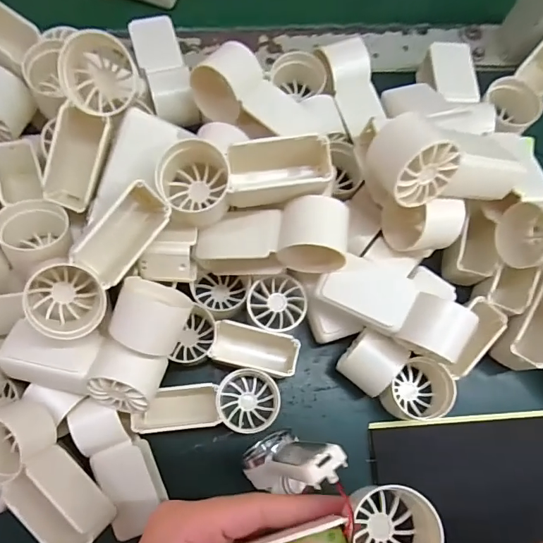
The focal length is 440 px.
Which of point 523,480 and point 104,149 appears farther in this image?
point 523,480

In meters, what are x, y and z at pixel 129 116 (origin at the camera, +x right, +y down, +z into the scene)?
(-0.082, -0.086, 0.263)

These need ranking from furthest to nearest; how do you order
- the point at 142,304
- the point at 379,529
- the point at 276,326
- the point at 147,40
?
the point at 147,40, the point at 276,326, the point at 142,304, the point at 379,529

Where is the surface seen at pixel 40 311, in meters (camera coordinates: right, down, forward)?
(-0.132, 0.024, 0.244)

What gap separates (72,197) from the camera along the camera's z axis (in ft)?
0.945

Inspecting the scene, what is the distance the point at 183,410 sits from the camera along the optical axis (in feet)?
1.004

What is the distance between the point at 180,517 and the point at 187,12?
804 millimetres

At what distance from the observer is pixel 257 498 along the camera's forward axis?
20.3 centimetres

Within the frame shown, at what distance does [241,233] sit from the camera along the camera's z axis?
273mm

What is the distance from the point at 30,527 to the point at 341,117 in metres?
0.331

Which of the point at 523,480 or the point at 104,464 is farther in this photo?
the point at 523,480

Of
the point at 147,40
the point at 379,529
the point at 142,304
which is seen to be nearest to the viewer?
the point at 379,529

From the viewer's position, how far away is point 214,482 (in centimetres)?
28.1

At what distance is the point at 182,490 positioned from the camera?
277 millimetres

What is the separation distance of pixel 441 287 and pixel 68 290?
0.782 ft

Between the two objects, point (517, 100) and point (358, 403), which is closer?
point (358, 403)

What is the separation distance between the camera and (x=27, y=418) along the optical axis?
9.24 inches

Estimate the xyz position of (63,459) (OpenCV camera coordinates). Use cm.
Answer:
(-12.1, 10.9, 23.8)

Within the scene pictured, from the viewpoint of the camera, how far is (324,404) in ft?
0.997

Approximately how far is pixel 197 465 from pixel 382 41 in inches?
14.62

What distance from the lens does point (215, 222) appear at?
27.7 cm

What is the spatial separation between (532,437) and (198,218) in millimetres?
333
